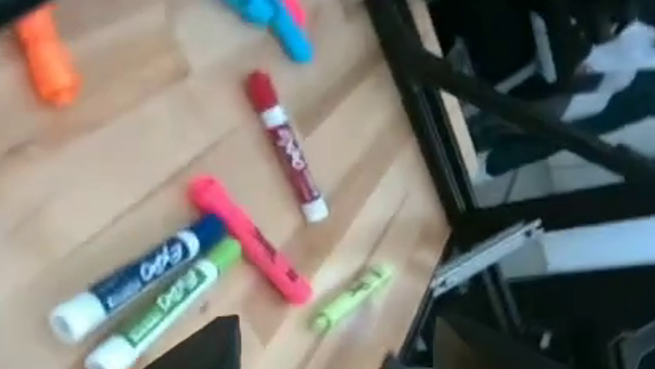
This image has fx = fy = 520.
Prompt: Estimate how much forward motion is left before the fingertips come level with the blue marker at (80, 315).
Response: 116 mm

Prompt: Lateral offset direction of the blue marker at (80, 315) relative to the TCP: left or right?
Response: Left

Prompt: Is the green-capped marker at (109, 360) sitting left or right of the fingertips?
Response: Left

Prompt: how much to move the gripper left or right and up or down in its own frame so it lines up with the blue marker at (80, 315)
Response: 109 mm left / 53 mm down

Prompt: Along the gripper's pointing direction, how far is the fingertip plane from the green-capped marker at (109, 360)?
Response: 117 mm

